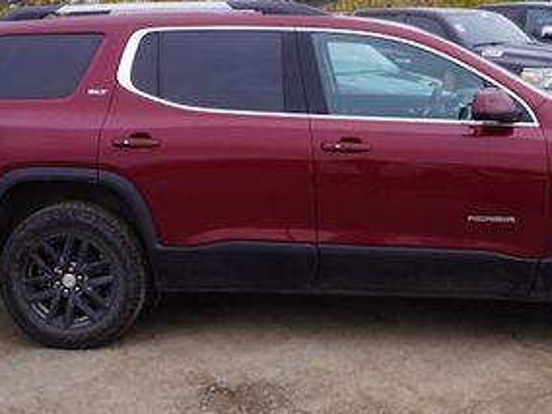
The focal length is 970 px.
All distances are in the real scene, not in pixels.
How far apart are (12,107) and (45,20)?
1.92ft

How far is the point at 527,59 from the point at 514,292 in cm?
647

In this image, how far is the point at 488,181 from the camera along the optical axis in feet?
15.6

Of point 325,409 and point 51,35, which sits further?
point 51,35

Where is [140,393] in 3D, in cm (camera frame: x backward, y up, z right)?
(-453, -85, -62)

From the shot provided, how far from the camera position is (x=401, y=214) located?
4.83 metres

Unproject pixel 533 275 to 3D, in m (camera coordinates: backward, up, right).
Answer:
(-4.85, -0.34, 1.29)

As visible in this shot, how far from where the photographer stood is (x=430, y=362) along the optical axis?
15.9 ft

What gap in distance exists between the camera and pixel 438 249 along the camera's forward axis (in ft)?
15.9

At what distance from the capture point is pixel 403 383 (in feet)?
15.0

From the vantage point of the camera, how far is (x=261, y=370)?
479 centimetres

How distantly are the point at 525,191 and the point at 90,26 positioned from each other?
2446mm

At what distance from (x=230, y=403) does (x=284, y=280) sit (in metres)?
0.83

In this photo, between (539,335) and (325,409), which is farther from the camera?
(539,335)

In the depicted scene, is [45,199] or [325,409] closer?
[325,409]

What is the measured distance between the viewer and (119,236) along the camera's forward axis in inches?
197

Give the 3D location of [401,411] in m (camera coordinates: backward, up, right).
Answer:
(-4.28, -0.89, 0.55)

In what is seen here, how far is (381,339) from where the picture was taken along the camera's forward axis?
17.0ft

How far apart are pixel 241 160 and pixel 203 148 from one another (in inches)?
8.2

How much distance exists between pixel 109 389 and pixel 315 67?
1.90 metres

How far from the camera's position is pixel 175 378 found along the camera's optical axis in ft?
15.4
